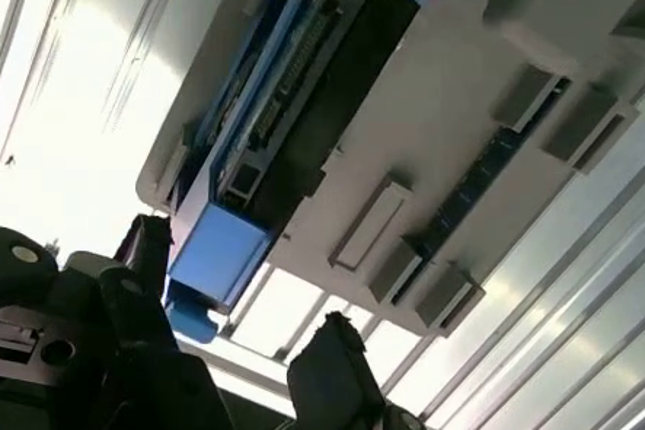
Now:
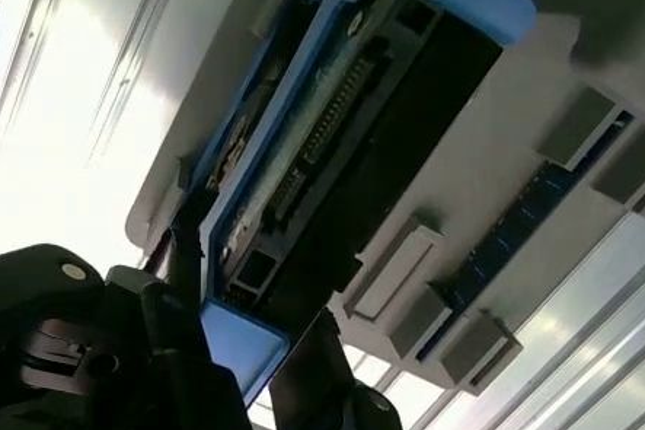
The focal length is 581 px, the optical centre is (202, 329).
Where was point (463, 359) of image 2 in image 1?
[434, 306]
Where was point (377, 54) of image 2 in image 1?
[331, 11]
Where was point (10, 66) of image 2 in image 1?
[37, 45]
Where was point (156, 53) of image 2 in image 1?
[162, 35]
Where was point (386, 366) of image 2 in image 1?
[368, 315]
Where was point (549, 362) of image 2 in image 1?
[514, 311]
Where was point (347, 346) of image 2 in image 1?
[332, 297]
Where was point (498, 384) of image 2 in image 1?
[466, 326]
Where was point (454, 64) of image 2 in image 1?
[386, 17]
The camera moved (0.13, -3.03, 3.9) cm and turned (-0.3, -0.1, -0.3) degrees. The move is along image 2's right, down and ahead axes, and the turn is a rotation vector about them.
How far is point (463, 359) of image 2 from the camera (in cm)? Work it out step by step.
Same point in image 1: (434, 306)
Lens distortion: small
Corrected for the turn = (434, 306) rotated by (0.3, 0.1, 0.3) degrees = (435, 304)
Disparity in y = 304 - 359 = -55 px
Pixels from centre = 304 - 329 = -25 px
Depth = (focal length · move down - pixels from centre · move ahead) / disparity = (581 · (-3.03) - (-25) · 3.9) / (-55) = (-1760.43 - (-97.5)) / (-55) = -1662.93 / (-55) = 30.2 cm
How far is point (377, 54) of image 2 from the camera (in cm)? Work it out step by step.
Same point in image 1: (331, 11)
Lens distortion: small
Corrected for the turn = (331, 11) rotated by (0.3, 0.1, 0.3) degrees = (334, 8)
Disparity in y = 8 - 54 = -46 px
Pixels from centre = 8 - 329 = -321 px
Depth = (focal length · move down - pixels from centre · move ahead) / disparity = (581 · (-3.03) - (-321) · 3.9) / (-46) = (-1760.43 - (-1251.9)) / (-46) = -508.53 / (-46) = 11.1 cm
